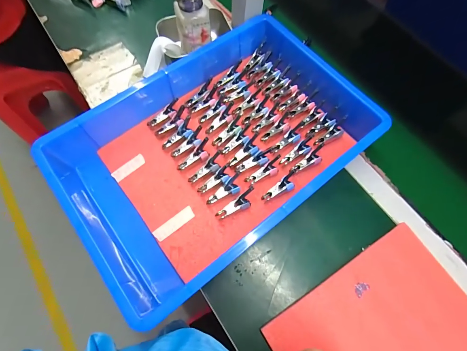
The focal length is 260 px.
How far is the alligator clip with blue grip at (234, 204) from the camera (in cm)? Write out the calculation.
Edges: (216, 216), (253, 186)
Physical span ~ 7.2 cm
Span in pixels = sqrt((253 - 216)**2 + (216 - 186)**2) = 48 px
Depth = focal length * physical span / span in pixels = 260 * 7.2 / 48 = 39.0 cm
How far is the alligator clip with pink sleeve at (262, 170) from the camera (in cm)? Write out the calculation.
Edges: (244, 181), (280, 155)
Physical span ~ 6.9 cm
Span in pixels = sqrt((280 - 244)**2 + (181 - 155)**2) = 44 px
Depth = focal length * physical span / span in pixels = 260 * 6.9 / 44 = 40.8 cm
